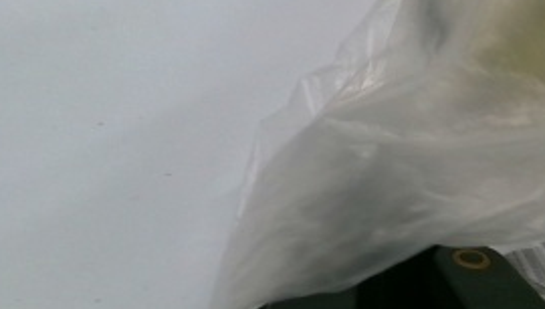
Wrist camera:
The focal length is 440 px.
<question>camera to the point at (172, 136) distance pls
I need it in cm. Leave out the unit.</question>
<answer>13.9</answer>
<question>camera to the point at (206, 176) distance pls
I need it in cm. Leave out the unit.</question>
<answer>13.4</answer>
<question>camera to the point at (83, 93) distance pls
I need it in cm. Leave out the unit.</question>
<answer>14.4</answer>
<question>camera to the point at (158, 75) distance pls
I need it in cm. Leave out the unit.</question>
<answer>14.7</answer>
